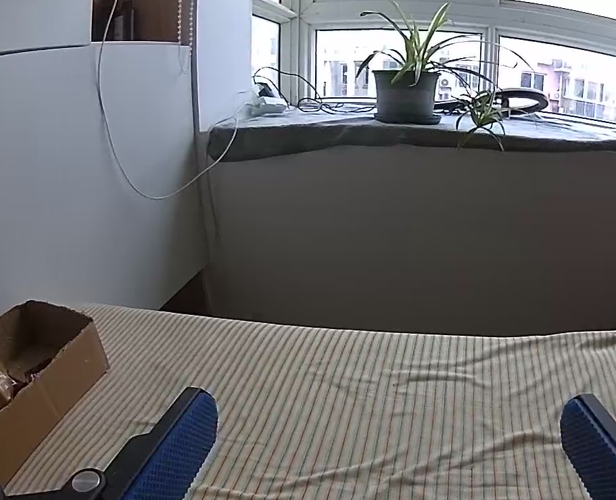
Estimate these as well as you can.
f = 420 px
1. Which one is more in the foreground, the spot at (289, 217) or the spot at (254, 37)?
Going with the spot at (289, 217).
2. Need depth of the spot at (73, 276) from the camera. (in cm)
Approximately 58.5 centimetres.
3. Distance of the spot at (207, 303) from the lens? (in cm)
It's roughly 105.2 centimetres from the lens.
4. What's the distance to the spot at (615, 165) from the camera position? (in cm)
The depth is 64.9 centimetres.
5. Distance, the spot at (254, 37) to the spot at (207, 303)? (in cm)
Best guess: 86.2 centimetres.
6. Distance from camera: which is greater, the spot at (327, 218) or the spot at (76, 308)?
The more distant is the spot at (327, 218).
